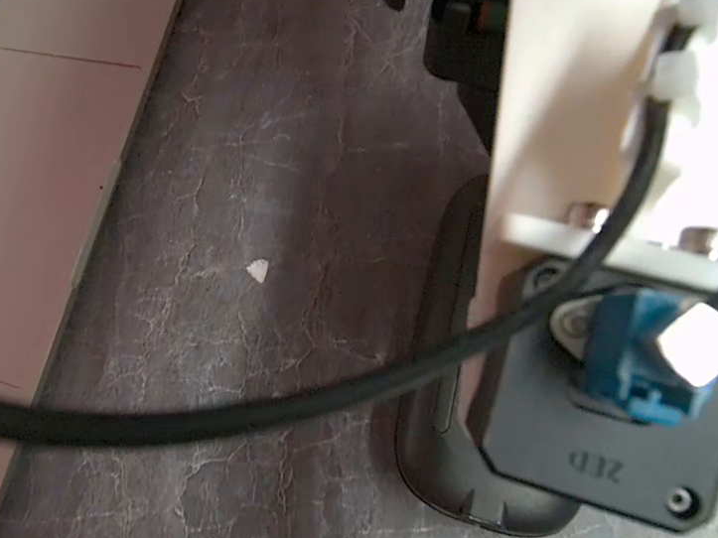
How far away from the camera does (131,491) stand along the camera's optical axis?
0.23m

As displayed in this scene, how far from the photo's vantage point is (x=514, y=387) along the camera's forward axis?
0.328ft

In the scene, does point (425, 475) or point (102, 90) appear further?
point (102, 90)

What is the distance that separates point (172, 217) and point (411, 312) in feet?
0.34

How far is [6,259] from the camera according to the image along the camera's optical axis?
0.26 m

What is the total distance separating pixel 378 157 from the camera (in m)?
0.27

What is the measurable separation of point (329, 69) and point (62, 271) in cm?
13.5

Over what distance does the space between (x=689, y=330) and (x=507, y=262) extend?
0.03m

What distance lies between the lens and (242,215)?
265 millimetres

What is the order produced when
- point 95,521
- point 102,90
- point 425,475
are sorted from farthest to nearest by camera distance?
point 102,90 → point 95,521 → point 425,475

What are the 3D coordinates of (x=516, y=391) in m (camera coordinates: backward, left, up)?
(-0.100, -0.021, -0.016)

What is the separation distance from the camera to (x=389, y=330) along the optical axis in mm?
245

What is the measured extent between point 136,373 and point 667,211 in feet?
0.64

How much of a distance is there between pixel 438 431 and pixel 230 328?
8.8 centimetres

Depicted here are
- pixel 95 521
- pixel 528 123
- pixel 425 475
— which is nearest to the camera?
pixel 528 123

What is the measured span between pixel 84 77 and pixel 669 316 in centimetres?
26.4

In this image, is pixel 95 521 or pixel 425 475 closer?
pixel 425 475

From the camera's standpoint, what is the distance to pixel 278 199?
26.5 centimetres

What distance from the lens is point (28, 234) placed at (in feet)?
0.85

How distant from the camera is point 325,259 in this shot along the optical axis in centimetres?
25.6

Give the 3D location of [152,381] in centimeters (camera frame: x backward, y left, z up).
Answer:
(-24.4, 8.0, -4.0)

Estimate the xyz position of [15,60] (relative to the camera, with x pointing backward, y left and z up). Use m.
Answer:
(-0.289, 0.160, 0.091)
